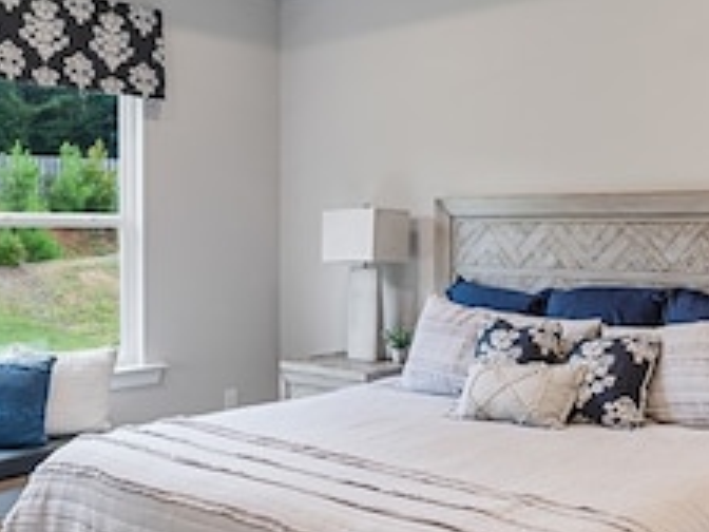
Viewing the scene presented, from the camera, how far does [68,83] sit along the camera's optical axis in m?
4.62

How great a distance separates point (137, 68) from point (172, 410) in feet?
5.52

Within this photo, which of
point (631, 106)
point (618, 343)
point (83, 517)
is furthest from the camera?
point (631, 106)

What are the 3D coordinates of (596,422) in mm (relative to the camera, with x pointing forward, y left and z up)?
(3246, -795, -511)

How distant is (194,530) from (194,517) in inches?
1.3

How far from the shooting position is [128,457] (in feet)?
9.58

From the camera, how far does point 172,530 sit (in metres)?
2.57

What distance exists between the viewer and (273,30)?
554 centimetres

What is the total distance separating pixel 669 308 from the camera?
145 inches

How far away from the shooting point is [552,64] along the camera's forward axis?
14.2ft

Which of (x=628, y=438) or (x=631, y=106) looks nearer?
(x=628, y=438)

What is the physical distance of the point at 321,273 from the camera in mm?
5393

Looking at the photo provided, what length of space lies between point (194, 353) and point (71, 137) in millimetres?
1228

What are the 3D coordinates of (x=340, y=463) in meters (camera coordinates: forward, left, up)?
(2.79, 0.03, -0.55)

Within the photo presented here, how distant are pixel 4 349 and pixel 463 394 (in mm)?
2211

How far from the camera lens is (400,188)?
4986mm

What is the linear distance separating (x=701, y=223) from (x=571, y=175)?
678 mm

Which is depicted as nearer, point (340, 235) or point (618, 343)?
point (618, 343)

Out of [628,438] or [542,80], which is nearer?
[628,438]

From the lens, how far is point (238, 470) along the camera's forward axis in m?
2.76

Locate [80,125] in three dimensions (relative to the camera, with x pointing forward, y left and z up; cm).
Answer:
(485, 128, 67)

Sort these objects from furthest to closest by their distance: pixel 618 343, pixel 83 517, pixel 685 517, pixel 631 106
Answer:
1. pixel 631 106
2. pixel 618 343
3. pixel 83 517
4. pixel 685 517

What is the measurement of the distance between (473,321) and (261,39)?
2.31 meters
